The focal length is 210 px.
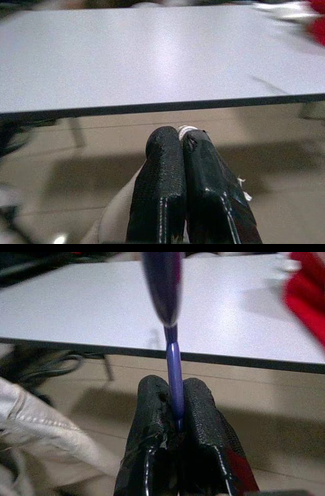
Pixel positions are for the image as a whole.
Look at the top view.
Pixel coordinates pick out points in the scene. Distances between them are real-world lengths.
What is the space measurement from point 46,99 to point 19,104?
3.1 centimetres

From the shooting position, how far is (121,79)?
0.312 meters

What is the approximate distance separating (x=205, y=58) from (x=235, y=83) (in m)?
0.096

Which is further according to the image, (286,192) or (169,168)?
(286,192)

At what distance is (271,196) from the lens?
2.934 feet

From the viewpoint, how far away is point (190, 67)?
0.350 meters

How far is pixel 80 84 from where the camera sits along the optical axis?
0.978 ft

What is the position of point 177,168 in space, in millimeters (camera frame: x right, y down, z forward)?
(5, 14, 65)

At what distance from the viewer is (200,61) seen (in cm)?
36.8

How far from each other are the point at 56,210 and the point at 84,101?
72.6cm

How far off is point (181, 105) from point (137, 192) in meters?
0.218

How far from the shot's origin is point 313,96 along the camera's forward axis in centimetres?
30.2

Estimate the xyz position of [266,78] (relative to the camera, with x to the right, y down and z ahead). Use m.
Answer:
(0.167, -0.071, 0.329)

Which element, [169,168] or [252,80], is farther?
[252,80]

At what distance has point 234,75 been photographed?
0.331 metres

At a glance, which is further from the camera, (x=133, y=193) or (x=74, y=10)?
(x=74, y=10)

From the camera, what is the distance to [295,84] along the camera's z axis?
318mm
